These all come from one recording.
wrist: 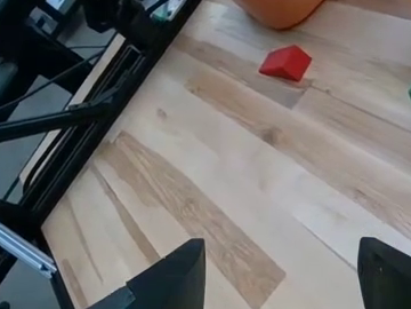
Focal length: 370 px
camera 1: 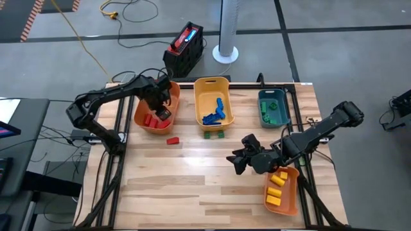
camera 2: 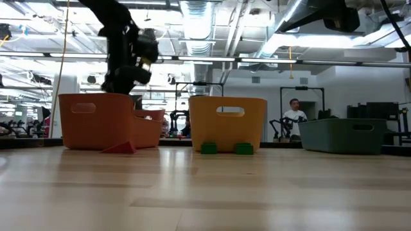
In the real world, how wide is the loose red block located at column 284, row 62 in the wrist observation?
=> 35 millimetres
